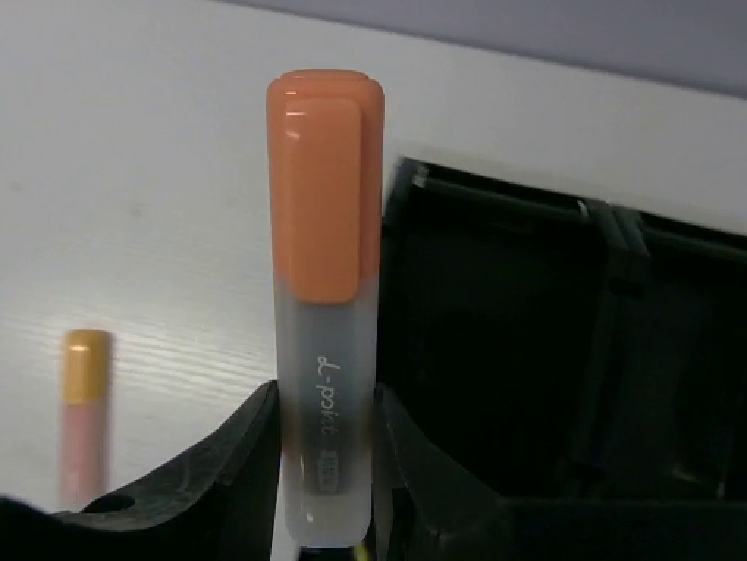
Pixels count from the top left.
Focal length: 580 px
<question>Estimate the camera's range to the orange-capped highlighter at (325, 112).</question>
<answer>~0.107 m</answer>
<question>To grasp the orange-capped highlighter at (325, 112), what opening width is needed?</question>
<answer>~0.023 m</answer>
